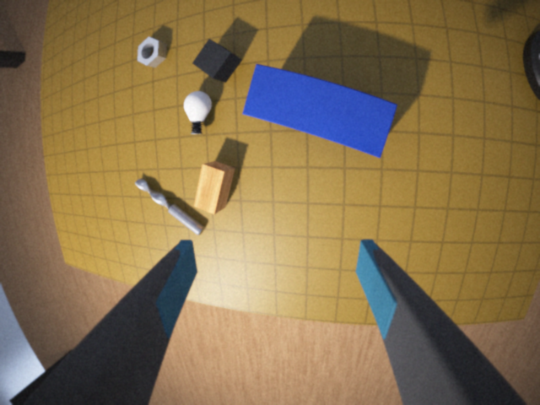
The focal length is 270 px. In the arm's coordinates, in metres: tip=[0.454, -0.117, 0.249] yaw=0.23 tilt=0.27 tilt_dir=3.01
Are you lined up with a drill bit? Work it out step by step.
Drill bit: pixel (172, 207)
Going straight down, the gripper lands at: (321, 179)
Offset right in the picture ≈ -0.171 m
Offset up in the picture ≈ -0.037 m
Picture right, in the arm's axes = (cos(yaw), sin(yaw)) = (cos(0.23), sin(0.23)) = (0.974, 0.228)
Picture up, in the arm's axes = (-sin(yaw), cos(yaw)) = (-0.228, 0.974)
Move = offset right × picture right + offset up × picture up = -0.171 × (0.974, 0.228) + (-0.037) × (-0.228, 0.974) = (-0.158, -0.075) m
Target = tip + move = (0.454, -0.117) + (-0.158, -0.075) = (0.296, -0.192) m
Distance to move = √((-0.158)² + (-0.075)²) = 0.175 m
Lined up (within 0.02 m)? 0.175 ≥ 0.02, so no
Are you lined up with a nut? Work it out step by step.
Nut: pixel (147, 51)
Going straight down, the gripper lands at: (321, 179)
Offset right in the picture ≈ -0.206 m
Offset up in the picture ≈ 0.156 m
Picture right, in the arm's axes = (cos(yaw), sin(yaw)) = (cos(0.23), sin(0.23)) = (0.974, 0.228)
Picture up, in the arm's axes = (-sin(yaw), cos(yaw)) = (-0.228, 0.974)
Move = offset right × picture right + offset up × picture up = -0.206 × (0.974, 0.228) + 0.156 × (-0.228, 0.974) = (-0.236, 0.105) m
Target = tip + move = (0.454, -0.117) + (-0.236, 0.105) = (0.218, -0.012) m
Distance to move = √((-0.236)² + 0.105²) = 0.258 m
Lined up (within 0.02 m)? 0.258 ≥ 0.02, so no
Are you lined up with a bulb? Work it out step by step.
Bulb: pixel (197, 110)
Going straight down, the gripper lands at: (321, 179)
Offset right in the picture ≈ -0.121 m
Offset up in the picture ≈ 0.071 m
Picture right, in the arm's axes = (cos(yaw), sin(yaw)) = (cos(0.23), sin(0.23)) = (0.974, 0.228)
Picture up, in the arm's axes = (-sin(yaw), cos(yaw)) = (-0.228, 0.974)
Move = offset right × picture right + offset up × picture up = -0.121 × (0.974, 0.228) + 0.071 × (-0.228, 0.974) = (-0.134, 0.042) m
Target = tip + move = (0.454, -0.117) + (-0.134, 0.042) = (0.320, -0.075) m
Distance to move = √((-0.134)² + 0.042²) = 0.140 m
Lined up (within 0.02 m)? 0.140 ≥ 0.02, so no
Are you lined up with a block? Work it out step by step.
Block: pixel (320, 108)
Going straight down, the gripper lands at: (321, 179)
Offset right in the picture ≈ 0.004 m
Offset up in the picture ≈ 0.065 m
Picture right, in the arm's axes = (cos(yaw), sin(yaw)) = (cos(0.23), sin(0.23)) = (0.974, 0.228)
Picture up, in the arm's axes = (-sin(yaw), cos(yaw)) = (-0.228, 0.974)
Move = offset right × picture right + offset up × picture up = 0.004 × (0.974, 0.228) + 0.065 × (-0.228, 0.974) = (-0.011, 0.064) m
Target = tip + move = (0.454, -0.117) + (-0.011, 0.064) = (0.443, -0.053) m
Distance to move = √((-0.011)² + 0.064²) = 0.065 m
Lined up (within 0.02 m)? 0.065 ≥ 0.02, so no
